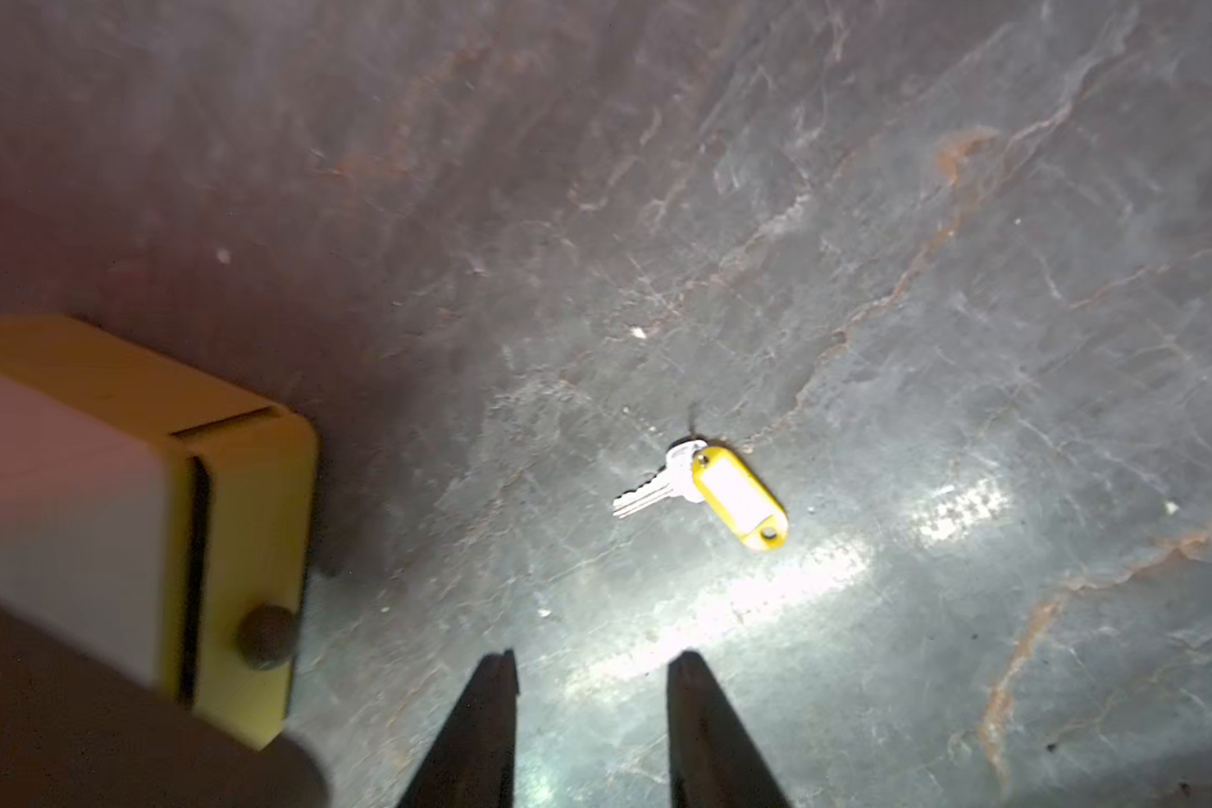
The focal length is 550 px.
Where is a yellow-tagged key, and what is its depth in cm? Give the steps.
Position in the image: (732, 490)
Edges: (696, 450), (780, 545)
Apparent size = sqrt((780 - 696)^2 + (545 - 450)^2) = 127 px
Physical size: about 5.1 cm
Depth = focal length * physical size / apparent size = 550 * 5.1 / 127 = 22.1 cm
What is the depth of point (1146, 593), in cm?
19.8
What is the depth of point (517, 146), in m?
0.24
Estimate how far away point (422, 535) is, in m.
0.29
